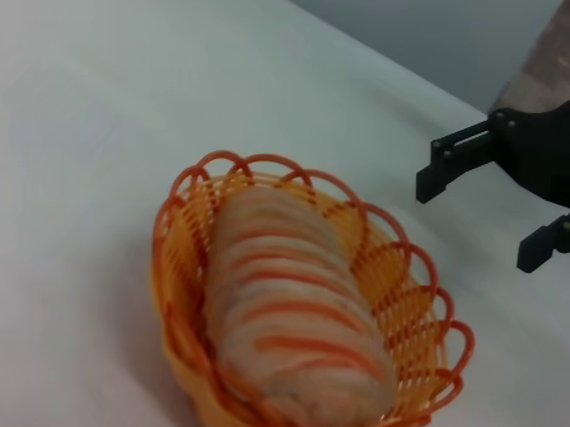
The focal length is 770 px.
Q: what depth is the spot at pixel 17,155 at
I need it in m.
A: 0.369 m
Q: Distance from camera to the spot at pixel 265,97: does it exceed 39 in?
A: No
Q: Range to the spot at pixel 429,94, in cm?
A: 76.7 cm
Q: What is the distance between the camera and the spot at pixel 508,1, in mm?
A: 801 mm
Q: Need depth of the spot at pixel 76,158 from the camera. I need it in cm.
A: 39.2 cm
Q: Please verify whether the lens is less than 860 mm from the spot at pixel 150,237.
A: Yes
